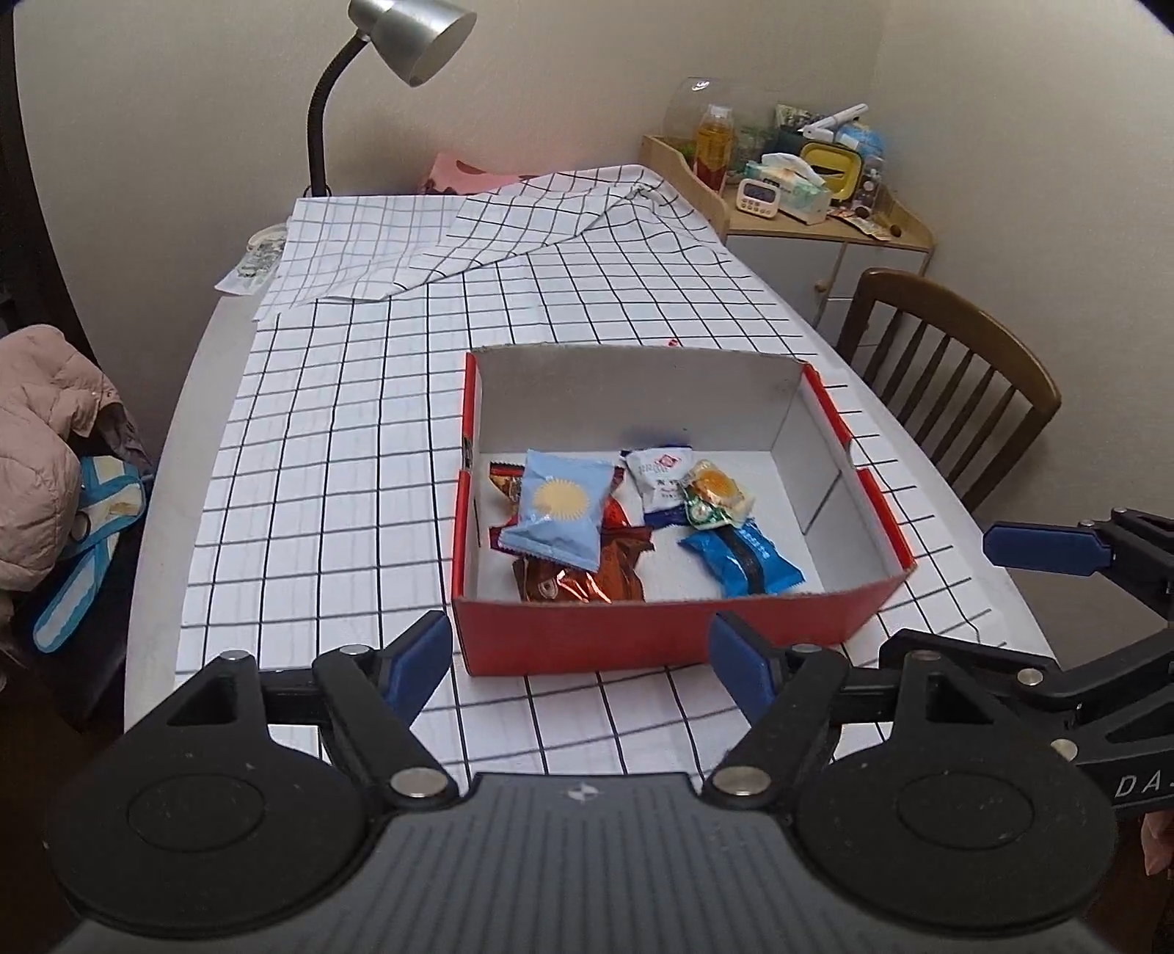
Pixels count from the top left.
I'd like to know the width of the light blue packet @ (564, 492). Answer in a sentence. That'd be about 5.3cm.
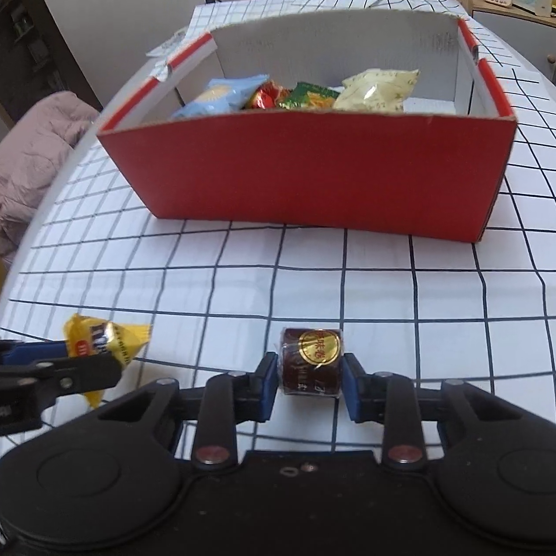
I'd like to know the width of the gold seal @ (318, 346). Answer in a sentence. That'd be about 1.9cm.
